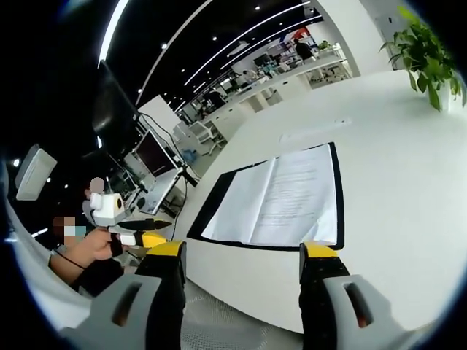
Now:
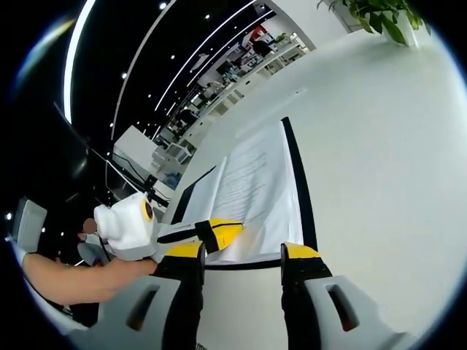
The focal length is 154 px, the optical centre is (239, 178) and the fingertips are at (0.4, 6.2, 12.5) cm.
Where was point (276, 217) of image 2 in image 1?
[324, 219]
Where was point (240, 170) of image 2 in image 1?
[291, 175]
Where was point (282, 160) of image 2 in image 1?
[330, 178]
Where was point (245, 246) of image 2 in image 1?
[298, 234]
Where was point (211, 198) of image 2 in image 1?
[261, 191]
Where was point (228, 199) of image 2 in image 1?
[279, 196]
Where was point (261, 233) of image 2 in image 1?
[314, 228]
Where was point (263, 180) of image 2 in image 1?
[312, 190]
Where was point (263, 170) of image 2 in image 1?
[312, 183]
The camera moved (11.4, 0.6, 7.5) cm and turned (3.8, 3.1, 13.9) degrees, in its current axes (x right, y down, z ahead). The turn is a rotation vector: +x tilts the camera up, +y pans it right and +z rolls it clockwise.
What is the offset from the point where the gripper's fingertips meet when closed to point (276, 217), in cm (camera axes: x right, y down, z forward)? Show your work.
Same point in image 1: (324, 219)
Lens distortion: too large to triangulate
Depth by eye ≈ 18.2 cm
Right of the camera ≈ 4.6 cm
Down from the camera ≈ 4.8 cm
From the fingertips = (right, down, depth) − fingertips = (4.6, 4.8, 18.2) − (0.4, 6.2, 12.5) = (4.2, -1.4, 5.7) cm
Between the fingers? no
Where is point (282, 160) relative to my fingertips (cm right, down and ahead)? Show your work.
Same point in image 1: (330, 178)
Lens distortion: too large to triangulate
Depth by eye ≈ 25.1 cm
Right of the camera ≈ 7.1 cm
Down from the camera ≈ -3.1 cm
From the fingertips = (right, down, depth) − fingertips = (7.1, -3.1, 25.1) − (0.4, 6.2, 12.5) = (6.7, -9.3, 12.6) cm
Between the fingers? no
